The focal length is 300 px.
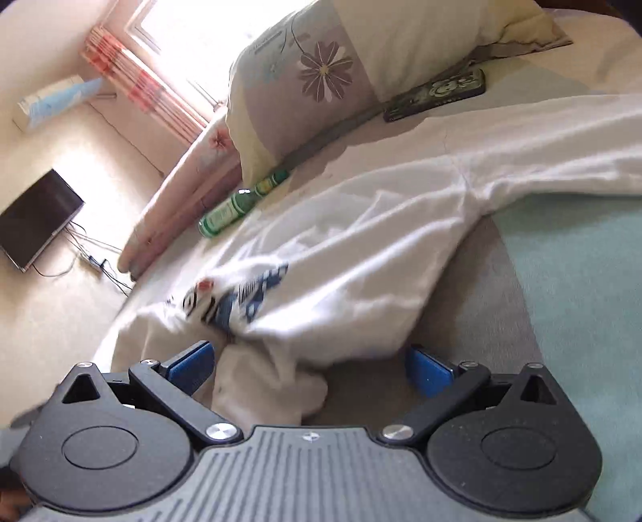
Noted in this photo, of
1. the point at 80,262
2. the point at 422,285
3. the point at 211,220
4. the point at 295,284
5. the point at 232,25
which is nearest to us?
the point at 422,285

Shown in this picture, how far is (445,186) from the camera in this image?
7.09 inches

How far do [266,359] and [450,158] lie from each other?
195 mm

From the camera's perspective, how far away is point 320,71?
39.9cm

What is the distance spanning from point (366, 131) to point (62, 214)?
2098mm

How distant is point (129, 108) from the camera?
85.83 inches

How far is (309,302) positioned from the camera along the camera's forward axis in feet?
0.524

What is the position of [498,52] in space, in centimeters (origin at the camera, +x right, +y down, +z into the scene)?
(27.1, -32.3, 27.3)

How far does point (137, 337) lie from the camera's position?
8.20 inches

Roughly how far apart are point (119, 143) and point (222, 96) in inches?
41.55

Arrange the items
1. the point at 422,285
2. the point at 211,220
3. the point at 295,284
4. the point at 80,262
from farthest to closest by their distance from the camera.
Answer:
the point at 80,262
the point at 211,220
the point at 295,284
the point at 422,285

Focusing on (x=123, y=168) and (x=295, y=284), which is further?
(x=123, y=168)

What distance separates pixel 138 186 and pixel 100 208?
1.522 feet

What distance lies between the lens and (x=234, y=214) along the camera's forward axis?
578mm

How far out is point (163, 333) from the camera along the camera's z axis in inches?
7.55

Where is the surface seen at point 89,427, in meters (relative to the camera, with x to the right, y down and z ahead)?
(-0.050, 0.034, 0.047)

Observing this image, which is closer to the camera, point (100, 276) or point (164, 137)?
point (100, 276)

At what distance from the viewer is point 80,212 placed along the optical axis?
1700 millimetres

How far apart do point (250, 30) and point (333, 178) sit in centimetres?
248.3

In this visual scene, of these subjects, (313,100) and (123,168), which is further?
(123,168)

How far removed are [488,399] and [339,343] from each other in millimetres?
81

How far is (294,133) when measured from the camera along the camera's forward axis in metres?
0.493

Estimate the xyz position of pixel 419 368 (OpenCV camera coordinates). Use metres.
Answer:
(0.045, 0.037, 0.112)
